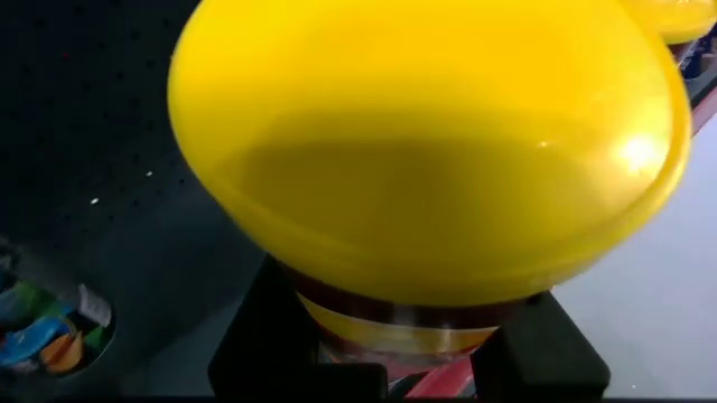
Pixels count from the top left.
Question: From the camera's point of view, is the spot at (145, 329) or the spot at (175, 203) farther away?
Answer: the spot at (175, 203)

Question: From the camera's point of view, is the spot at (203, 298) or the spot at (185, 189) farther away?
Answer: the spot at (185, 189)

Question: From the camera's point of view, is the spot at (171, 180) or the spot at (31, 36) farther away?
Answer: the spot at (171, 180)

